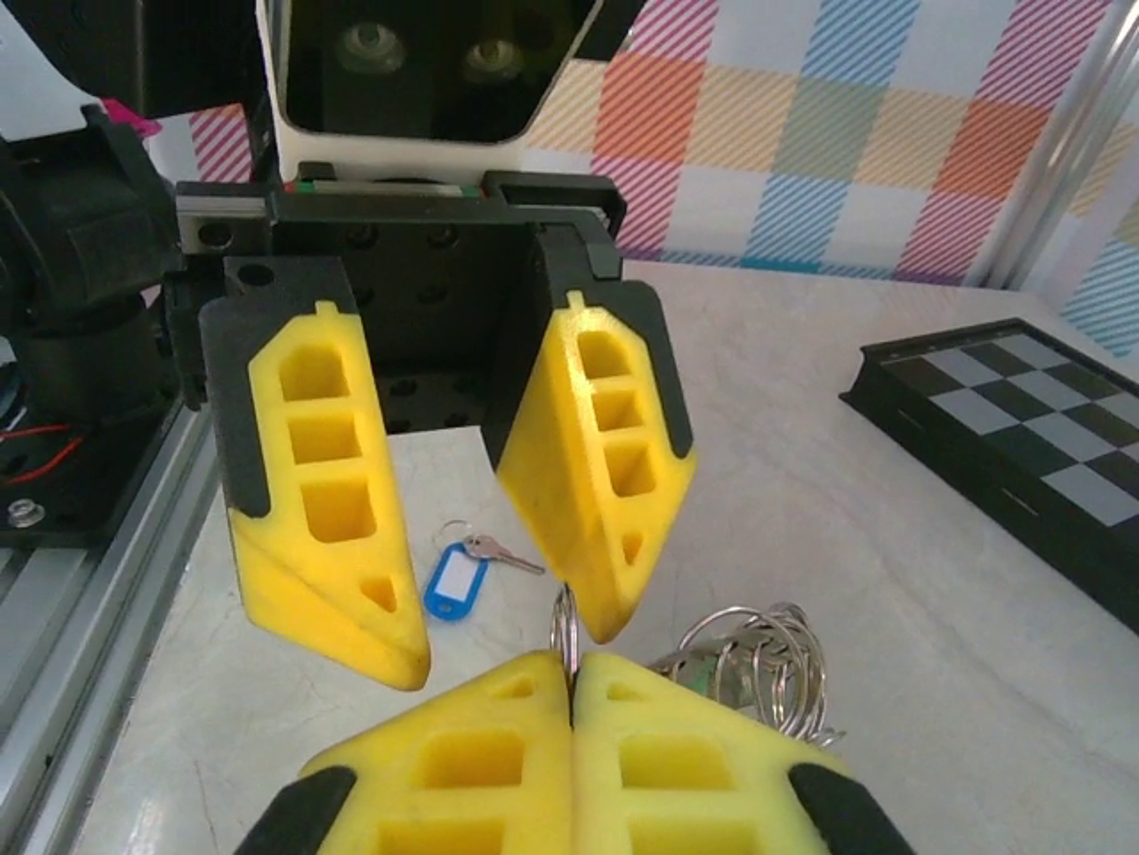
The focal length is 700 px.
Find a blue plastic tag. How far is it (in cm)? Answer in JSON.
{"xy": [456, 579], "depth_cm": 32.5}
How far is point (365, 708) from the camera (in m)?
0.274
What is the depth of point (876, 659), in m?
0.324
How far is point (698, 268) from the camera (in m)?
0.651
